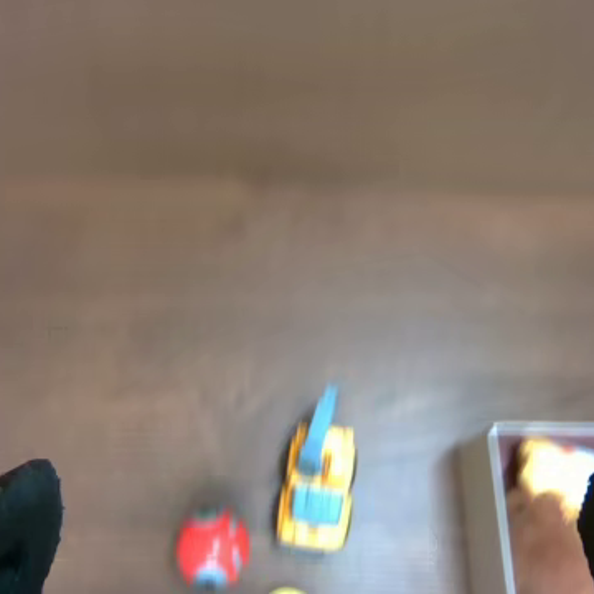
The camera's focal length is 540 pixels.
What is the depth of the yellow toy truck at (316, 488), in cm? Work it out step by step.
True size ≈ 13.1 cm
Edge pixels: (309, 550), (330, 385)
Apparent size = √((330 − 309)² + (550 − 385)²) = 166 px
Depth = focal length × true size ÷ apparent size = 540 × 13.1 ÷ 166 = 42.6 cm
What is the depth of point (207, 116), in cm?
52.7
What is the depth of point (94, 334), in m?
0.525
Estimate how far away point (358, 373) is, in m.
0.528
